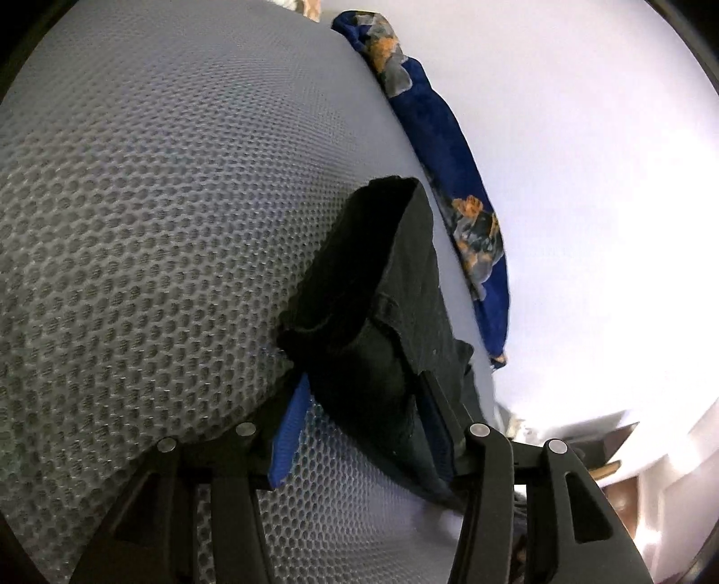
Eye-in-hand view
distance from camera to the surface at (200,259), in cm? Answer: 8.8
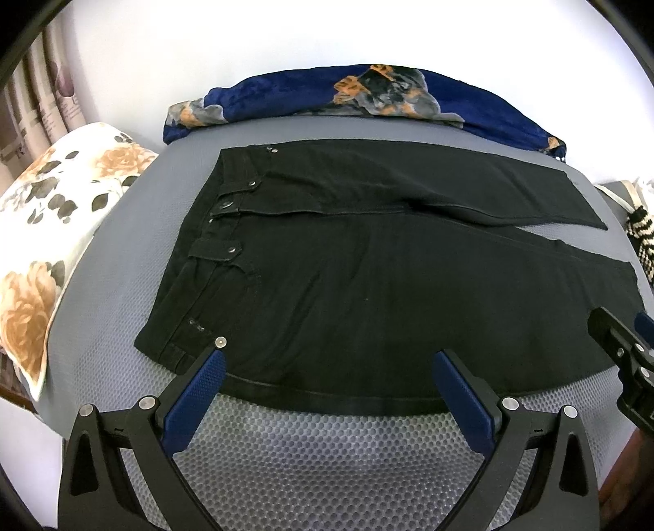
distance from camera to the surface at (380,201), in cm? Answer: 26.3
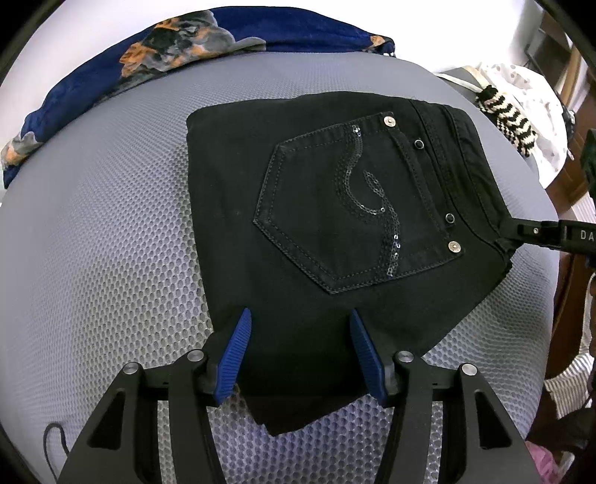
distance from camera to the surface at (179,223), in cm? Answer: 15.7
